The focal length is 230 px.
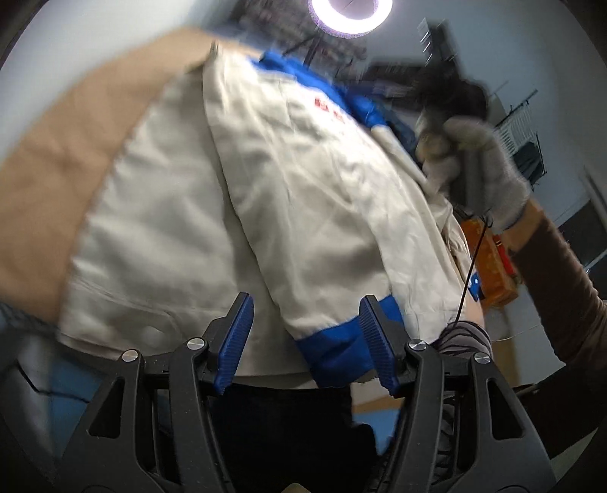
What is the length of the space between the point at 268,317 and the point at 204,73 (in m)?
0.361

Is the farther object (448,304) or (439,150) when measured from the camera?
(448,304)

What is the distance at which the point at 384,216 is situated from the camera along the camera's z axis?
368 mm

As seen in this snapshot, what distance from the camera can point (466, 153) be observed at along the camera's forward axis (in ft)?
0.499

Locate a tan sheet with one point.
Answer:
[68, 152]

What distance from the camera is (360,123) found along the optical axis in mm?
577

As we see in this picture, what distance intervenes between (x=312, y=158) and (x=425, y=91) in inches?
7.29

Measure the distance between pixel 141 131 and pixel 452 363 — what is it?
0.309 metres

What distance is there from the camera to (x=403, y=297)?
11.16 inches

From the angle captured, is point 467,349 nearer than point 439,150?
No

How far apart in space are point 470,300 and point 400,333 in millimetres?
578

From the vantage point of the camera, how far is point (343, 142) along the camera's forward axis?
0.426m

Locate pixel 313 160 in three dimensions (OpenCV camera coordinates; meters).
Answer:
(0.014, -0.109, 0.311)

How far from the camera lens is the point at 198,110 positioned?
0.809ft

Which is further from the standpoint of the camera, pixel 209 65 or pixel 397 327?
pixel 209 65

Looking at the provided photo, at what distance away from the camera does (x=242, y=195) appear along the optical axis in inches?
8.33

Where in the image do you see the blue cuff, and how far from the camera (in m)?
[338,352], 0.163 m

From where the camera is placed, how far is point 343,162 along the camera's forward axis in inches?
14.70

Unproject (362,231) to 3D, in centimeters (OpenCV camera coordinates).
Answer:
(6.6, -0.9, 25.5)
